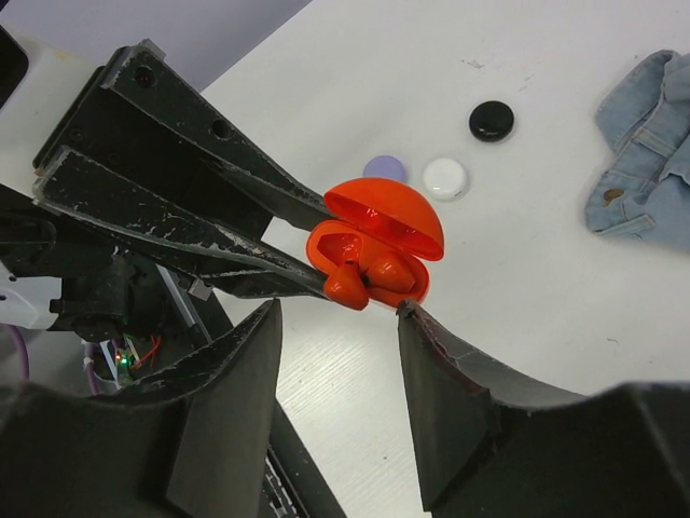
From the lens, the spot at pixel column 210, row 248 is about 16 centimetres away.
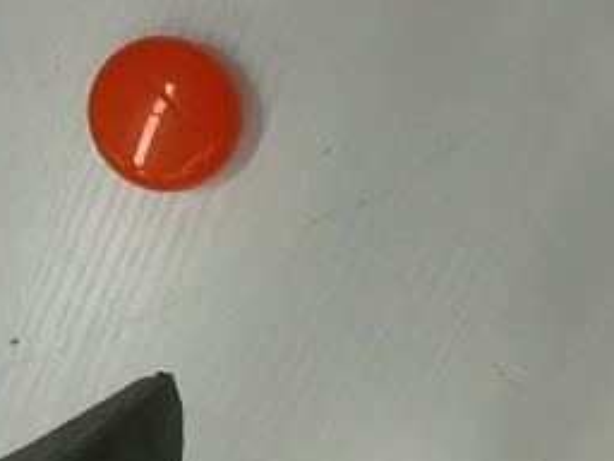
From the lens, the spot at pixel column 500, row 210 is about 31 centimetres away.
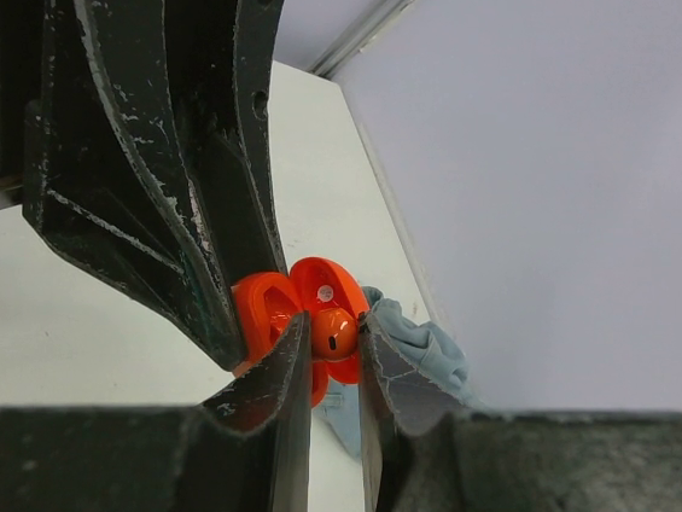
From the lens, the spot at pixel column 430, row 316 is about 77 centimetres away.
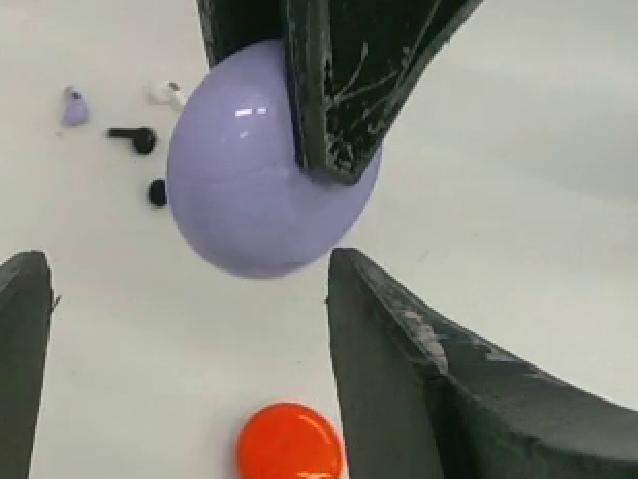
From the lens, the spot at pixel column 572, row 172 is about 51 centimetres away.
